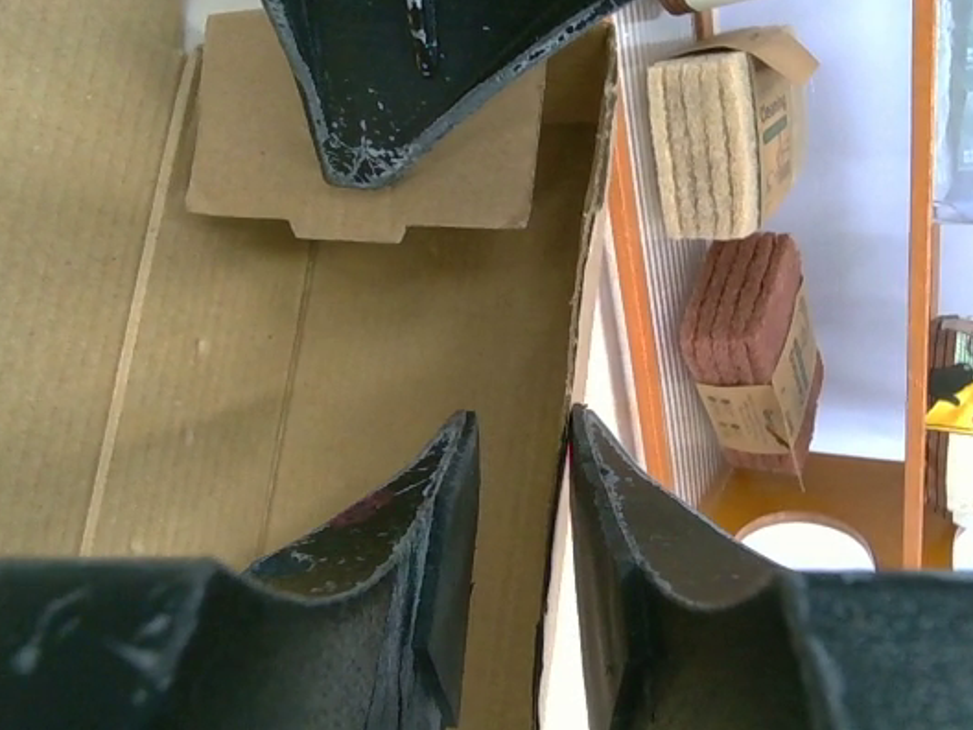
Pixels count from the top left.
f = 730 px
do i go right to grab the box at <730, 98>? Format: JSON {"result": true}
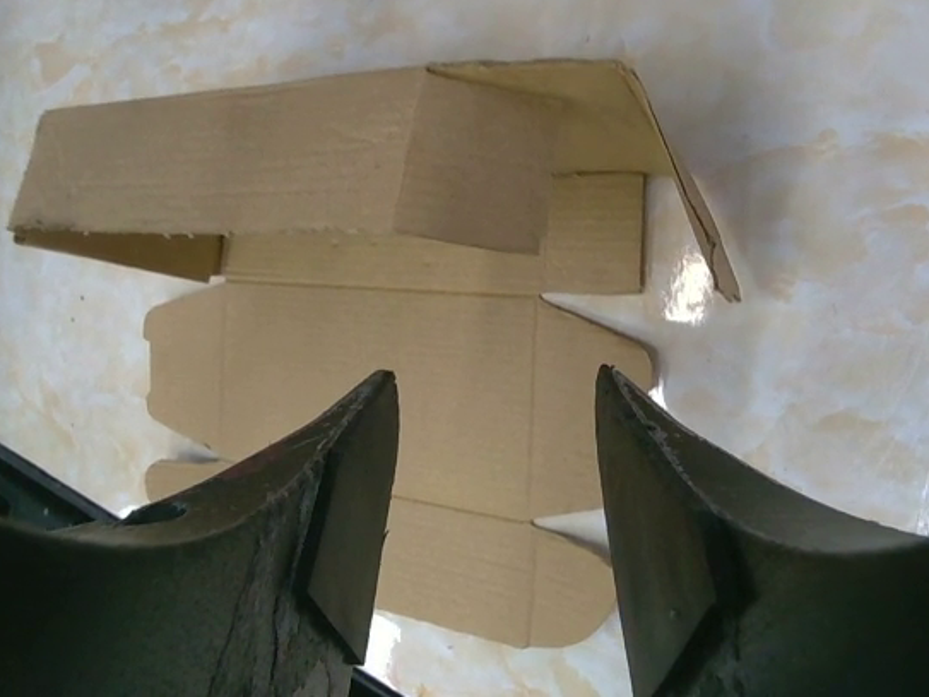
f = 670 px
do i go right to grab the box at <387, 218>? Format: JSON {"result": false}
